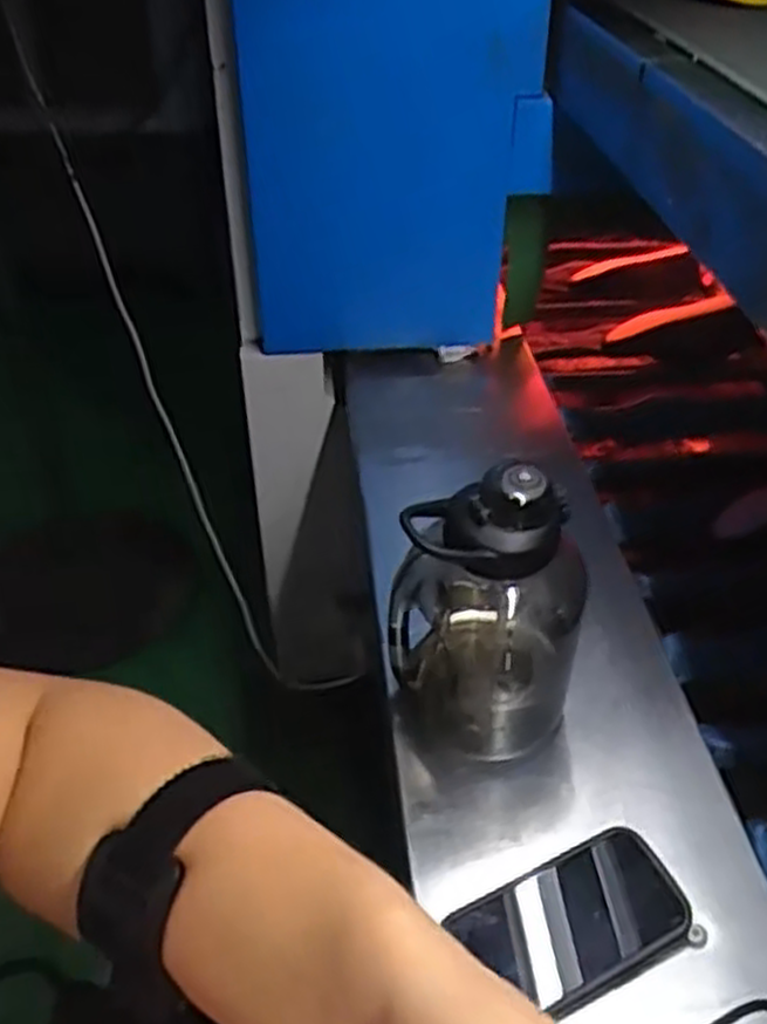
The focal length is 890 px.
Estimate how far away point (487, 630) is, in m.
0.59
